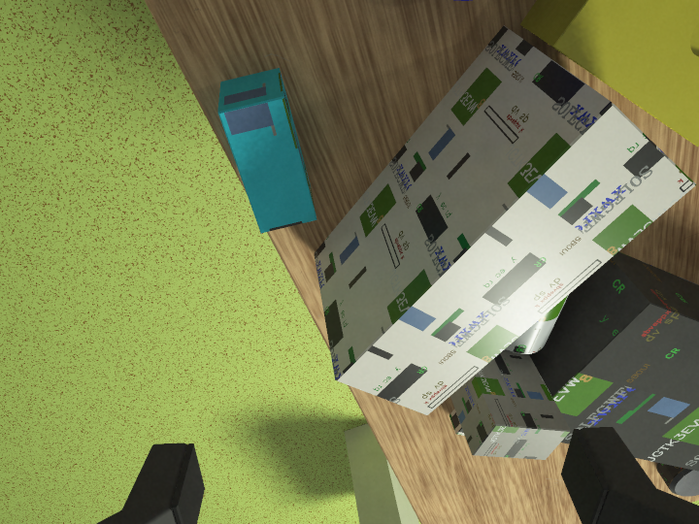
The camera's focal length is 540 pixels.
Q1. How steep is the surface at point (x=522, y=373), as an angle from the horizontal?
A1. 90 deg.

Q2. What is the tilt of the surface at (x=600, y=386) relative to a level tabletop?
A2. 0 deg.

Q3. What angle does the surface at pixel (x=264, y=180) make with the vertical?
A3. 90 deg.

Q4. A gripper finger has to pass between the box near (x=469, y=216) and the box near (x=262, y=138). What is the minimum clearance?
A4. 3.6 cm.

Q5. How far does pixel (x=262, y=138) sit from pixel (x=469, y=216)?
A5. 11.6 cm.

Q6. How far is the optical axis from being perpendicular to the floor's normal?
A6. 51 deg.

